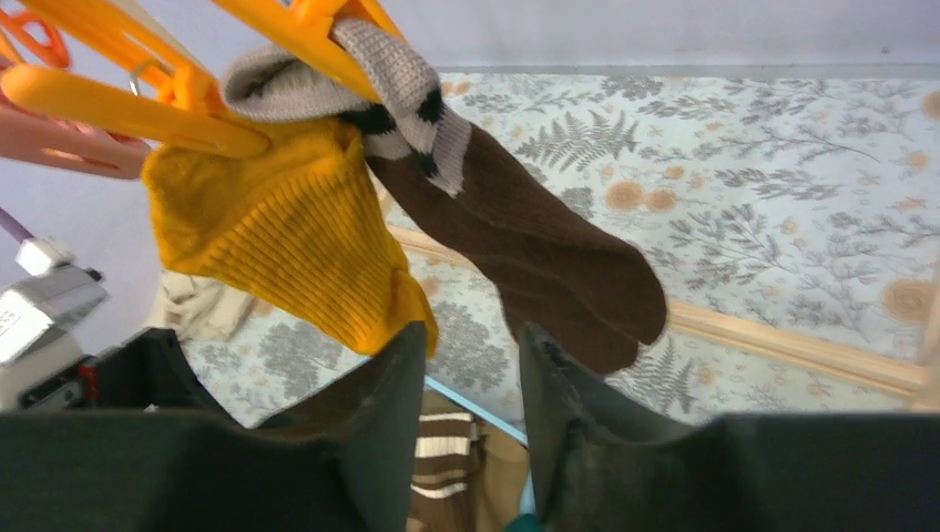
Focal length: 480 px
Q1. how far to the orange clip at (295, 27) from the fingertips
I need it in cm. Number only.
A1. 9.3

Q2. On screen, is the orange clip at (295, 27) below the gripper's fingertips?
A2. Nope

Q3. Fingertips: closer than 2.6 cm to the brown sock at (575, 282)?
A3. Nope

